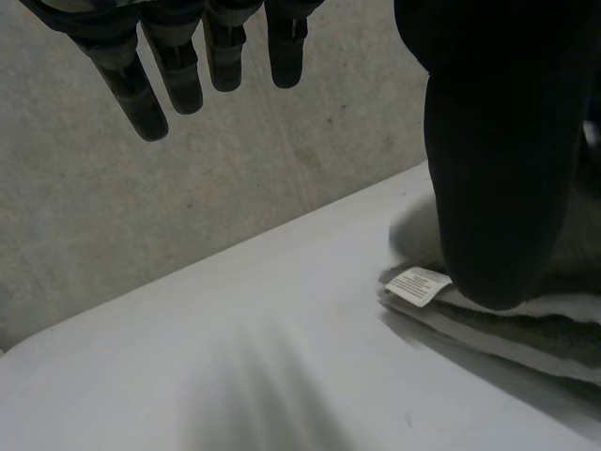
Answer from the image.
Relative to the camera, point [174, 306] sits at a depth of 0.509 m.
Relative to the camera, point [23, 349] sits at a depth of 0.560 m.
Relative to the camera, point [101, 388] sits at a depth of 0.373 m.
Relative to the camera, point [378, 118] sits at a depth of 0.757 m.
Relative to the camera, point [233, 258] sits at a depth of 0.624 m.
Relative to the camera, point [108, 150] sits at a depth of 0.598 m.
